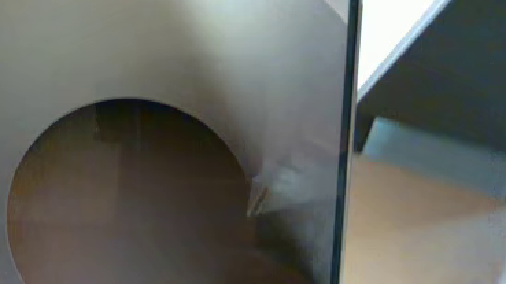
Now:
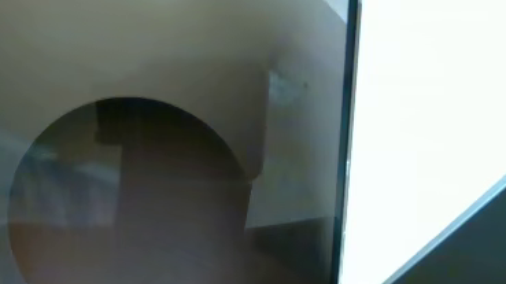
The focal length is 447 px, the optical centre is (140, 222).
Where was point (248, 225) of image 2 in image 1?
moved
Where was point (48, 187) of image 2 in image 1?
moved
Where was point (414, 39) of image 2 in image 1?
out of view
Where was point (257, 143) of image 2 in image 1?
moved
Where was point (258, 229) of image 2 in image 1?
moved
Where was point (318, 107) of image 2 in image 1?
moved
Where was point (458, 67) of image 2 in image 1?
out of view
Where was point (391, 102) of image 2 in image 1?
out of view
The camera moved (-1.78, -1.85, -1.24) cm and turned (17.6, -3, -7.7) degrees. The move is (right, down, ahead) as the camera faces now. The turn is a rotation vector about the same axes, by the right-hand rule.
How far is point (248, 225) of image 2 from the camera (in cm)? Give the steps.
Match in image 1: it moved, so can't triangulate
Depth ≈ 8.6 cm
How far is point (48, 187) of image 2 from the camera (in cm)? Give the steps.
Match in image 1: it moved, so can't triangulate
Depth ≈ 8.5 cm
